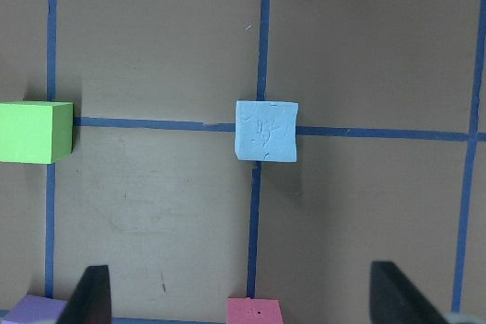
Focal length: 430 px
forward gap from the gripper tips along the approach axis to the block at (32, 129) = 27.8 cm.
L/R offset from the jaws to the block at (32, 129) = 19.0 cm to the left.
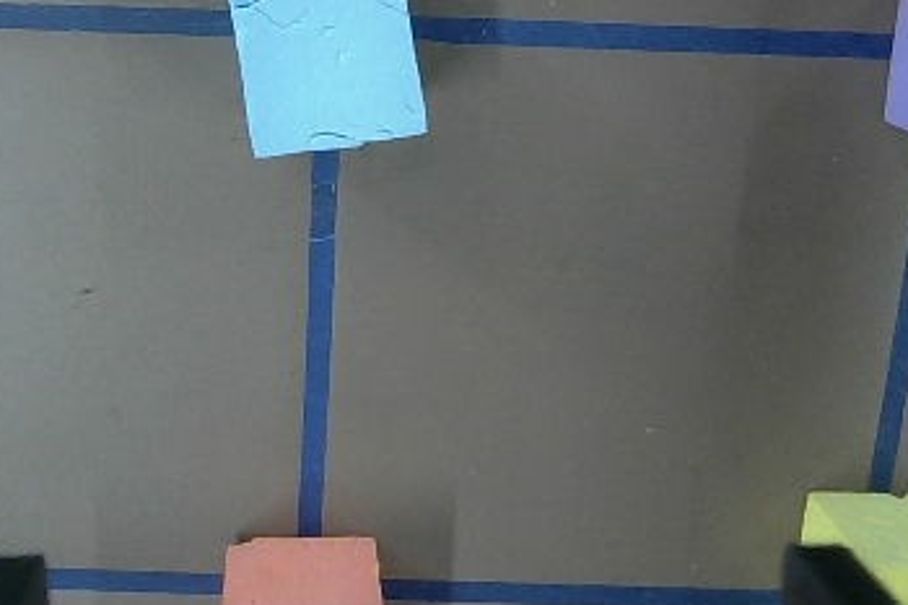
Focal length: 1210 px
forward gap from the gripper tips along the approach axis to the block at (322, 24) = 24.8 cm.
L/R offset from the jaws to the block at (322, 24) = 1.1 cm to the left.
